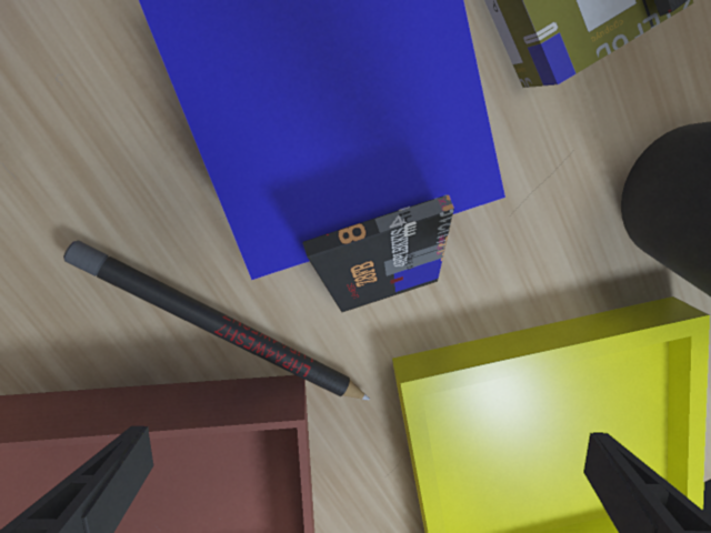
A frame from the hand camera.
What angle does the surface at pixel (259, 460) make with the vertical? 90 deg
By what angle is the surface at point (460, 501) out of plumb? 90 deg
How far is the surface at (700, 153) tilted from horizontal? 83 deg
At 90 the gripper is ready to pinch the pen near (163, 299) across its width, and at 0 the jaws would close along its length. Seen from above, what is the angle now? 32 deg
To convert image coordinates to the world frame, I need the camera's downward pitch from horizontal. 72 deg
